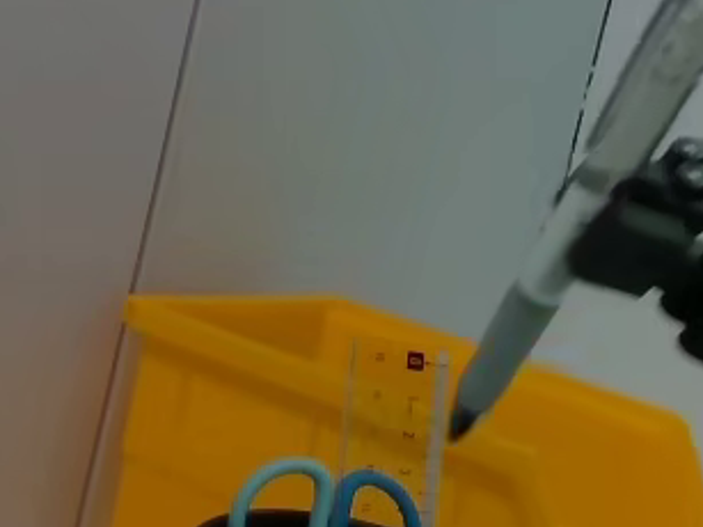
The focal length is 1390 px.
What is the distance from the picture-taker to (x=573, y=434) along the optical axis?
580 mm

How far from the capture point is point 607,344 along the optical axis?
899mm

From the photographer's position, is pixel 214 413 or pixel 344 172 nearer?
pixel 214 413

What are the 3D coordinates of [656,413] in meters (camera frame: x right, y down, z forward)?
(0.124, 0.061, 0.565)

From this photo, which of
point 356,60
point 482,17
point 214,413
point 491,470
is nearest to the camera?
point 491,470

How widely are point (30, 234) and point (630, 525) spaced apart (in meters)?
0.263

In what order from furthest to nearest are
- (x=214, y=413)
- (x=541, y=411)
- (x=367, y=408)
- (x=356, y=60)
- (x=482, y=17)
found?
(x=482, y=17)
(x=356, y=60)
(x=541, y=411)
(x=214, y=413)
(x=367, y=408)

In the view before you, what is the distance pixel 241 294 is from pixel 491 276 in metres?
0.253

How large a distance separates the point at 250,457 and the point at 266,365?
0.035 metres

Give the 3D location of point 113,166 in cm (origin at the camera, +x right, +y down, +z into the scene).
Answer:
(-9.2, -3.8, 54.6)

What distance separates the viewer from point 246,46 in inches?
23.38

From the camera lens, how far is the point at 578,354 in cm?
91.0

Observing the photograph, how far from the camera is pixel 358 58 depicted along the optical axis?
2.184ft

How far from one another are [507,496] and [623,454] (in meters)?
0.127

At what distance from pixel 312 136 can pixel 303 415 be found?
0.189 meters

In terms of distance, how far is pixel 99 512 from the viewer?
23.60 inches

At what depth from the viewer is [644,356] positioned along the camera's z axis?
887 millimetres

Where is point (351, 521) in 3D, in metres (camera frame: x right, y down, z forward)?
(0.000, 0.071, 0.389)

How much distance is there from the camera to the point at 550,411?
1.922 feet

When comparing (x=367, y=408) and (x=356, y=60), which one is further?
(x=356, y=60)

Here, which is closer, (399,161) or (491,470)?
(491,470)

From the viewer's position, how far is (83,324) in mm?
558

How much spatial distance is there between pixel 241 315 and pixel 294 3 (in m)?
0.139
